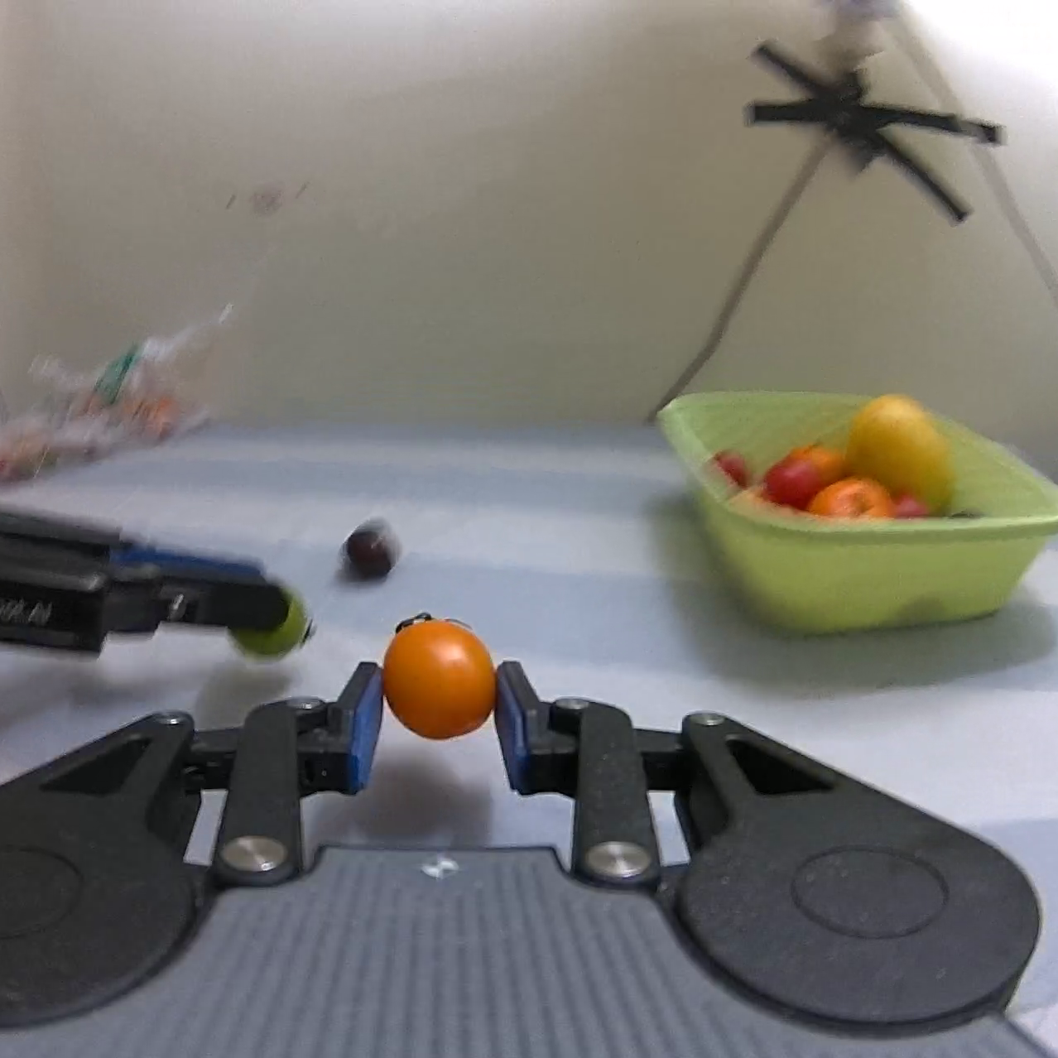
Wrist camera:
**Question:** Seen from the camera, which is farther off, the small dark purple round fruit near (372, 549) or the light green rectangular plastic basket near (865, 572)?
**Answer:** Farther: the small dark purple round fruit

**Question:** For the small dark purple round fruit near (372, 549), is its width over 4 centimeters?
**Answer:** No

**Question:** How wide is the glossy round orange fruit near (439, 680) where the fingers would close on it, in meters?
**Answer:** Something like 0.025 meters.

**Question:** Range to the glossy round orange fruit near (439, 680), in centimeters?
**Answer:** The glossy round orange fruit near (439, 680) sits about 13.3 centimeters away.

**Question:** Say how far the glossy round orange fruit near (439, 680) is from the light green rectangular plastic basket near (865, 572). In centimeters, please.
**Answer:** My estimate is 14.6 centimeters.

